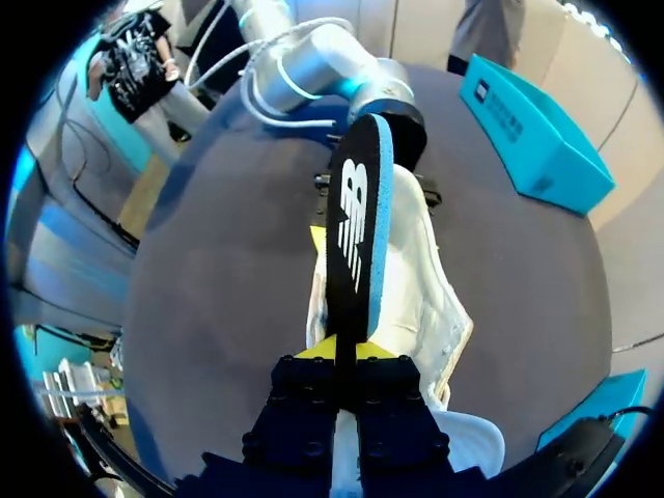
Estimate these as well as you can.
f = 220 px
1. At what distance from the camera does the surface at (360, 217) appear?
roughly 3.8 inches
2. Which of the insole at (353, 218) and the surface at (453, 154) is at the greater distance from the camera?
the surface at (453, 154)
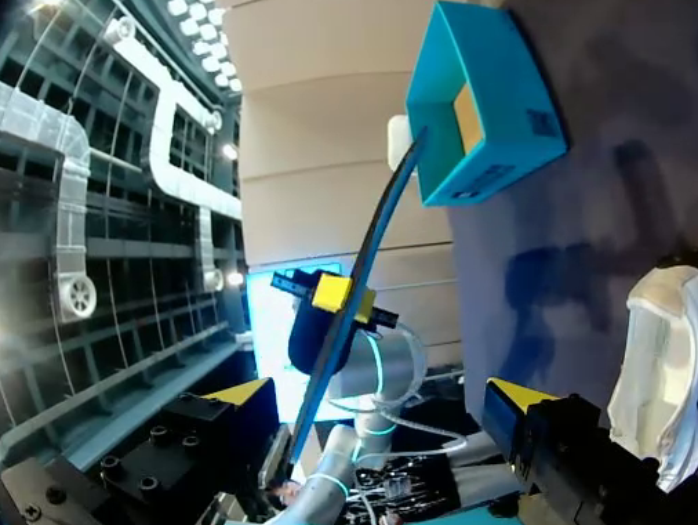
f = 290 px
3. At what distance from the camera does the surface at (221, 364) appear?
roughly 226.6 inches
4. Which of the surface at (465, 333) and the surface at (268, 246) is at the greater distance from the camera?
the surface at (268, 246)
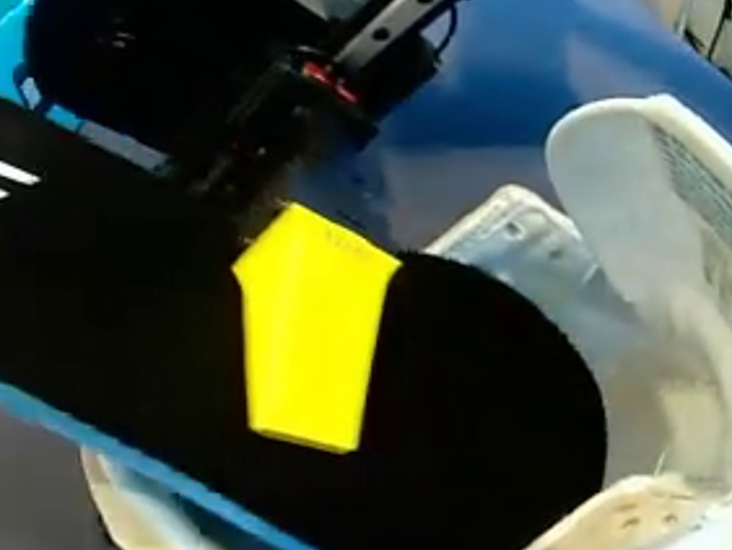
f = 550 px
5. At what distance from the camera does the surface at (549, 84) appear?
roughly 17.0 inches
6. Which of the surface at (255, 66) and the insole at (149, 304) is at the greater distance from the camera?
the surface at (255, 66)
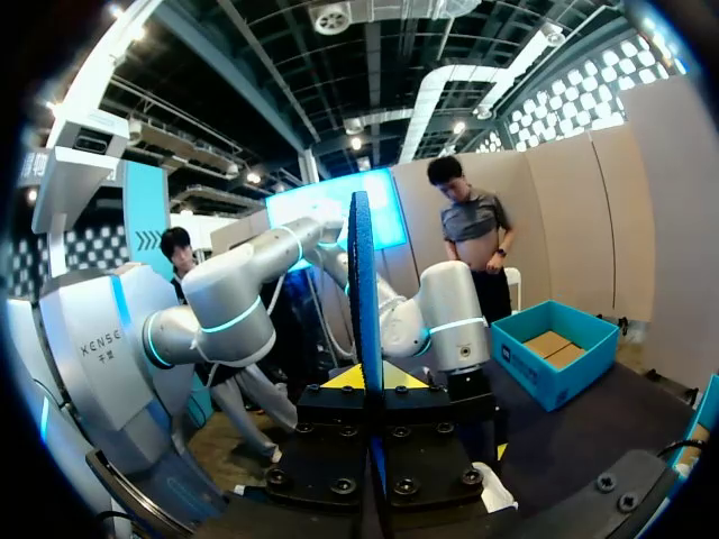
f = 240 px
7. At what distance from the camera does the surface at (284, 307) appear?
roughly 82.5 inches
